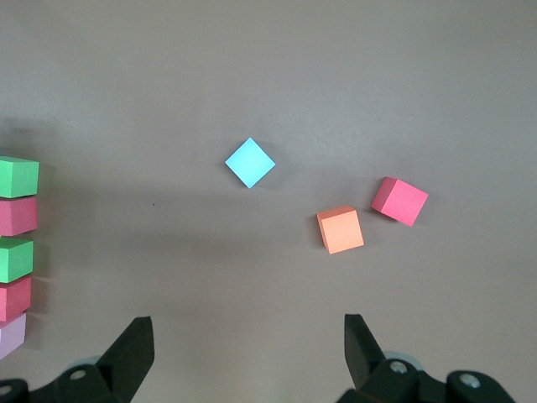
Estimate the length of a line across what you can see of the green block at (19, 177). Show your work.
Physical span ≈ 6.4 cm
Endpoints: (19, 159), (19, 196)
Span in pixels = 196 - 159 = 37 px
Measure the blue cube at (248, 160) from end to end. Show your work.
Physical span ≈ 6.0 cm
Endpoints: (237, 149), (262, 176)
Span in pixels = √((262 - 237)² + (176 - 149)²) = 37 px
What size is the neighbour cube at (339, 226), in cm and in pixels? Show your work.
Physical span ≈ 7.2 cm
Endpoints: (335, 208), (346, 249)
Span in pixels = √((346 - 335)² + (249 - 208)²) = 42 px
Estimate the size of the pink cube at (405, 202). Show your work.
Physical span ≈ 7.5 cm
Endpoints: (379, 190), (420, 210)
Span in pixels = √((420 - 379)² + (210 - 190)²) = 46 px
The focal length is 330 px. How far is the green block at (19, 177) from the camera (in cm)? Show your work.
Depth = focal length × physical span / span in pixels = 330 × 6.4 / 37 = 57.1 cm
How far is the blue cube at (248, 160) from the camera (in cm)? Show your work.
Depth = focal length × physical span / span in pixels = 330 × 6.0 / 37 = 53.5 cm
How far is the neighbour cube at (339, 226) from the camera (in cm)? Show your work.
Depth = focal length × physical span / span in pixels = 330 × 7.2 / 42 = 56.6 cm
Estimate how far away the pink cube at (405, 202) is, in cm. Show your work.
Depth = focal length × physical span / span in pixels = 330 × 7.5 / 46 = 53.8 cm
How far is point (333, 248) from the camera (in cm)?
55.2
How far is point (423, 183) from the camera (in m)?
0.597
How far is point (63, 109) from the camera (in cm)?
57.3
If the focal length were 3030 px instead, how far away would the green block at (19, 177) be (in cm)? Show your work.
Depth = focal length × physical span / span in pixels = 3030 × 6.4 / 37 = 524.1 cm
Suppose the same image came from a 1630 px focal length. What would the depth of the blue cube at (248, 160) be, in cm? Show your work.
Depth = focal length × physical span / span in pixels = 1630 × 6.0 / 37 = 264.3 cm
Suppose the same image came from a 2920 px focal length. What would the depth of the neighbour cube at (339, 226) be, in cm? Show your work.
Depth = focal length × physical span / span in pixels = 2920 × 7.2 / 42 = 500.6 cm
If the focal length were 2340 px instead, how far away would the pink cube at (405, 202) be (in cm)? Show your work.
Depth = focal length × physical span / span in pixels = 2340 × 7.5 / 46 = 381.5 cm
